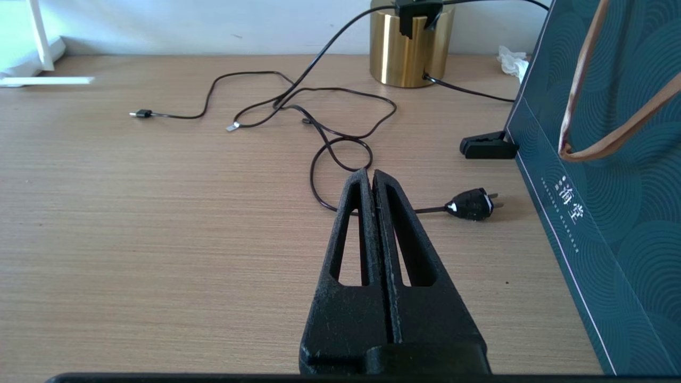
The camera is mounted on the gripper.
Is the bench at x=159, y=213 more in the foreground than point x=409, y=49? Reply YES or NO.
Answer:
YES
